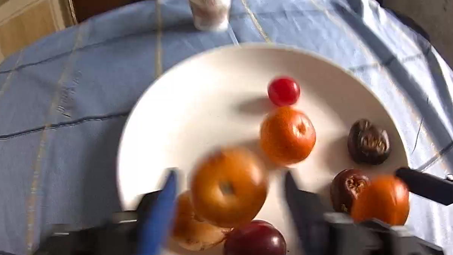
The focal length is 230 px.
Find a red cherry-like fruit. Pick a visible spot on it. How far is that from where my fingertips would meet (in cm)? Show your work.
Where the fingertips would meet: pixel (229, 176), depth ~ 13.1 cm
Red cherry-like fruit: pixel (283, 90), depth ~ 21.6 cm
Ahead = object depth - fingertip depth = 21.6 - 13.1 = 8.5 cm
Right of the fingertips ~ 5.2 cm
Down from the fingertips ~ -5.9 cm
Straight-line distance = sqrt(ahead**2 + right**2 + down**2) = sqrt(8.5**2 + 5.2**2 + (-5.9)**2) = 11.6 cm
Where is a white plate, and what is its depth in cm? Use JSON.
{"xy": [173, 108], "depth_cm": 21.4}
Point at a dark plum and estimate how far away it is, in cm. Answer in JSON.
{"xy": [254, 247], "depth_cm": 12.1}
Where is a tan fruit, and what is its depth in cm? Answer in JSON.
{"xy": [192, 229], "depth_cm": 13.1}
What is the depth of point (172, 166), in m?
0.189
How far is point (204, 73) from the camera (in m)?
0.237
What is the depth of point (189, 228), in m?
0.132
